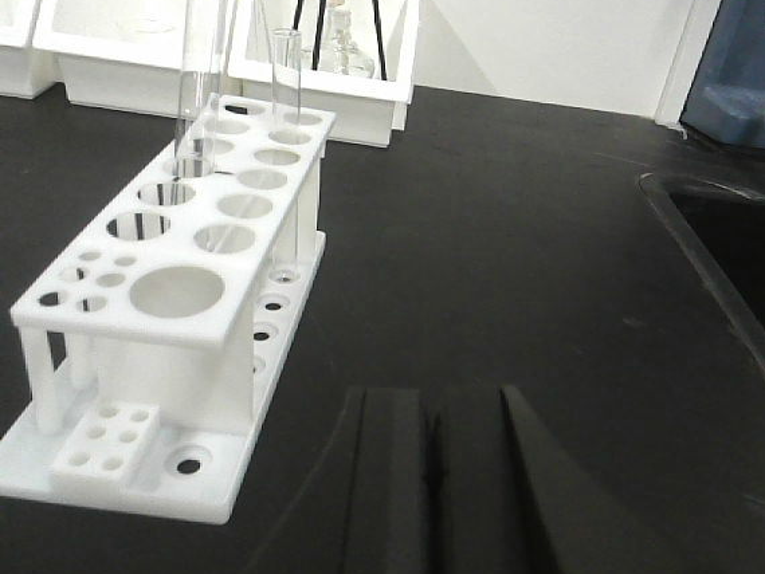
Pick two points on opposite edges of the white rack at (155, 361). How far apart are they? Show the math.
Real size: about 16.6 cm
Endpoints: (135, 512), (188, 131)
Size in the image = sqrt((188 - 135)^2 + (512 - 131)^2) = 385 px
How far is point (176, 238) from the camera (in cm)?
26.2
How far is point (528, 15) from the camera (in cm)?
77.2
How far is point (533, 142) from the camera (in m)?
0.697
